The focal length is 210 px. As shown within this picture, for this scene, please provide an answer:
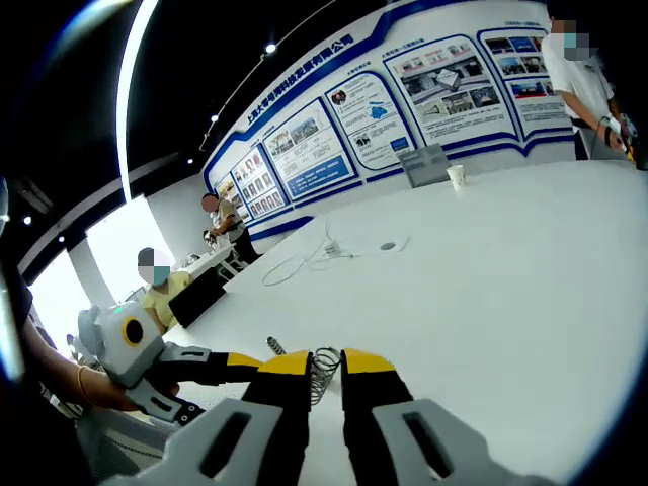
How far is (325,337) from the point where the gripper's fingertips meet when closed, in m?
0.206

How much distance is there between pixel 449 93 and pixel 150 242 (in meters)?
5.334

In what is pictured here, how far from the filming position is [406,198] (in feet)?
2.759

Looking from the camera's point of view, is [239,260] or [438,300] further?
[239,260]

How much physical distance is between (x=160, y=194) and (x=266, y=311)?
193.03 inches

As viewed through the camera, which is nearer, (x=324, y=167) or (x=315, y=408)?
(x=315, y=408)

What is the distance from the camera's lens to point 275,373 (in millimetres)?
75

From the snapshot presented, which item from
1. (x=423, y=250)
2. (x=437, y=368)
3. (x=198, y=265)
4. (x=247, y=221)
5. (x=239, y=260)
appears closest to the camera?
(x=437, y=368)

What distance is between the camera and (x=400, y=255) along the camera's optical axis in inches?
17.65

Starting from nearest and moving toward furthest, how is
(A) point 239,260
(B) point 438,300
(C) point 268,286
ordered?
(B) point 438,300 < (C) point 268,286 < (A) point 239,260

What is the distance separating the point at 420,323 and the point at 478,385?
0.126m

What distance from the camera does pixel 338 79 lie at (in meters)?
1.733

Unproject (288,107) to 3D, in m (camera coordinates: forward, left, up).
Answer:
(2.233, 0.502, 1.809)

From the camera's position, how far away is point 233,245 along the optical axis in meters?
2.357

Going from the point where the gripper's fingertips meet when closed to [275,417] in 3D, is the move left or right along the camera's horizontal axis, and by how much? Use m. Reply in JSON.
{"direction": "left", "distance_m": 0.020}

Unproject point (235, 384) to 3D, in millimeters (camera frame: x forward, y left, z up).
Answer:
(279, 153, -223)

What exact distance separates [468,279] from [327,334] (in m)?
0.241

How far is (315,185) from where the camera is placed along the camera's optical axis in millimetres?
2731

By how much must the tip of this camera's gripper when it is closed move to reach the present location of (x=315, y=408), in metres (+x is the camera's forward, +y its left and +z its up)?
(0.074, 0.018, -0.124)

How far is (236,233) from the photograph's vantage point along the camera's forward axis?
8.181ft

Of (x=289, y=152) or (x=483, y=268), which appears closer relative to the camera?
(x=483, y=268)

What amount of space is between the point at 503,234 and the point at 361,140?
81.70 inches

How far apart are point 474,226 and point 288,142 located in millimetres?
2697

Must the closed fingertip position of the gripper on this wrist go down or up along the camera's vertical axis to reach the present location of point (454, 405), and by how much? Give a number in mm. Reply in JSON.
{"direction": "down", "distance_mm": 85}

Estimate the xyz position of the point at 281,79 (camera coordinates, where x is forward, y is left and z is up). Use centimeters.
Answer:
(201.0, 57.8, 216.6)

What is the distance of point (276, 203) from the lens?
3311mm

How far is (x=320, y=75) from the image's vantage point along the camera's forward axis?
178.4cm
